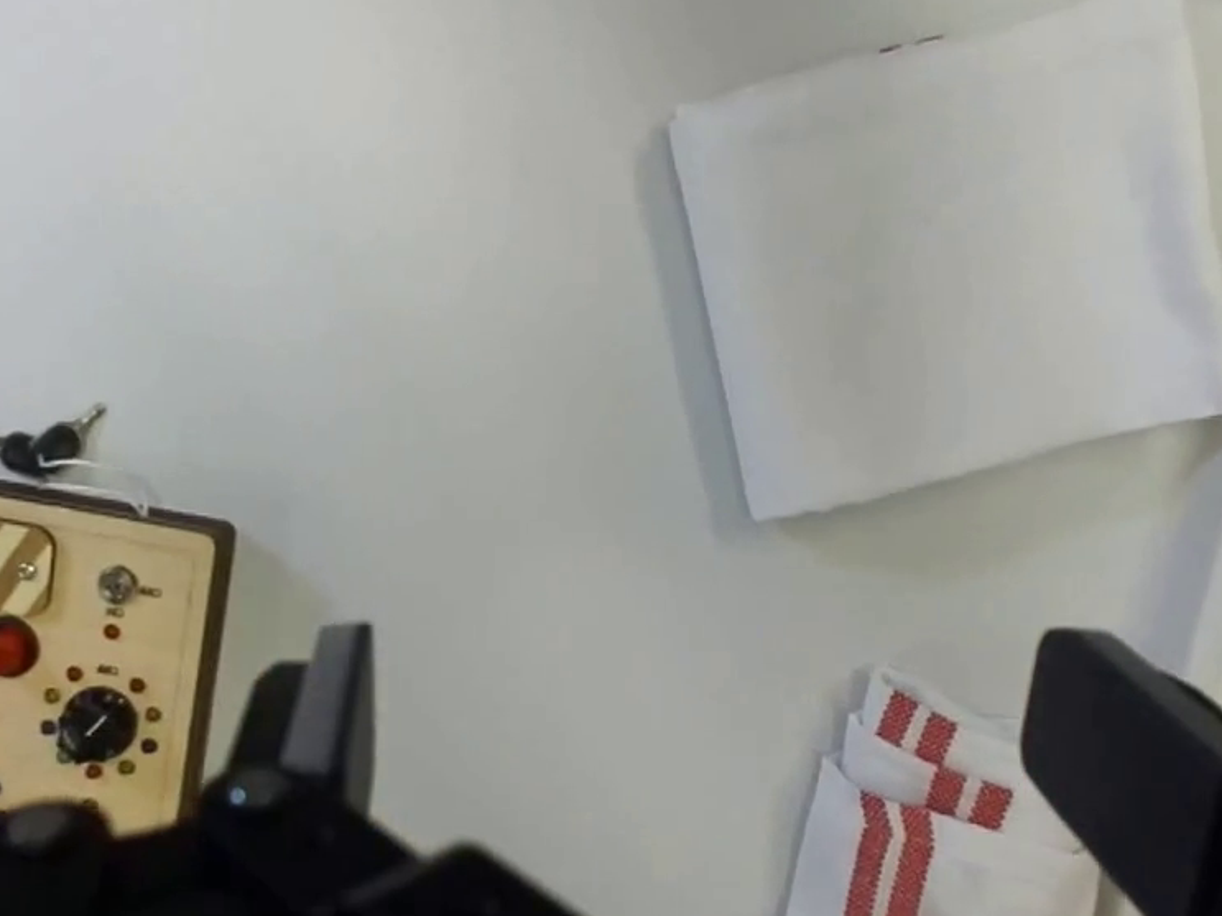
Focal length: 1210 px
Measured across, the cloth near [974, 313] comes to 17.5 centimeters.
The camera sees the cloth near [974, 313] at a depth of 42.8 centimeters.
